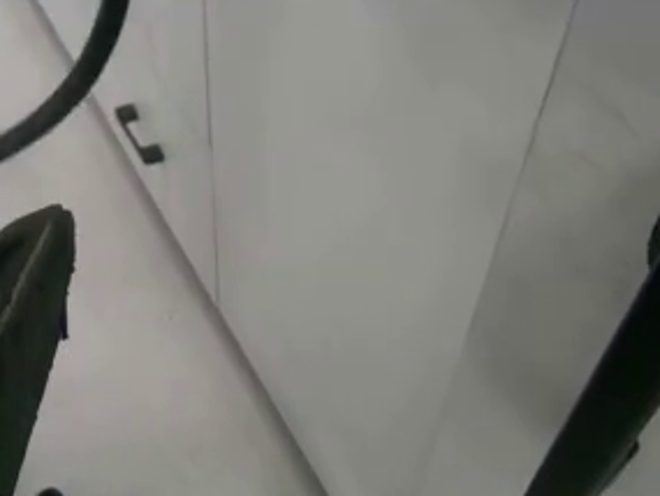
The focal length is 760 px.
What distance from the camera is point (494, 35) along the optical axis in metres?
0.283

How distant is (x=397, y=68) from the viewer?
0.343 metres

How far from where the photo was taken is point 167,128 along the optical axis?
2.302 ft

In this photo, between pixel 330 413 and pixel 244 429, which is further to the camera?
pixel 244 429

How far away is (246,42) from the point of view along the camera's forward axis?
484 millimetres

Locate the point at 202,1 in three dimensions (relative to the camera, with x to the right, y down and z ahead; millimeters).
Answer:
(-91, -173, 530)

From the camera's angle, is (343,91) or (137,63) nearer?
(343,91)

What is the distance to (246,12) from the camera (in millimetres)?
470

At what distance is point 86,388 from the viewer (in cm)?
86.5

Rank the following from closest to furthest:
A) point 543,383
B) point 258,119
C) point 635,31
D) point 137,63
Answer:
point 635,31 < point 543,383 < point 258,119 < point 137,63

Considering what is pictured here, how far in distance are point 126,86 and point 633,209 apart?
65.4cm

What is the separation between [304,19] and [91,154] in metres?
0.827

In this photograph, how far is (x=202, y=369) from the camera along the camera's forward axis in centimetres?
89.3

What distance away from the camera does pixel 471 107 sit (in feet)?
1.002

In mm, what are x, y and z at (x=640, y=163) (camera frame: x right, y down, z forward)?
(97, -27, 243)

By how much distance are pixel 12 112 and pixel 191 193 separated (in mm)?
669

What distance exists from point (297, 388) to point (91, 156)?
698 millimetres

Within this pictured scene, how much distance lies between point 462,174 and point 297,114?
15.2cm

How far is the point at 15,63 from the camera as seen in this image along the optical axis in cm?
131.3

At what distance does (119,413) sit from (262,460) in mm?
172

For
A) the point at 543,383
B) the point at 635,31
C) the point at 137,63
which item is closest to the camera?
the point at 635,31

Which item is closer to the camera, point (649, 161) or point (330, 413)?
point (649, 161)

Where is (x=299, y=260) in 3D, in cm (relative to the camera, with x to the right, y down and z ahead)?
(-2.2, 0.8, 50.6)
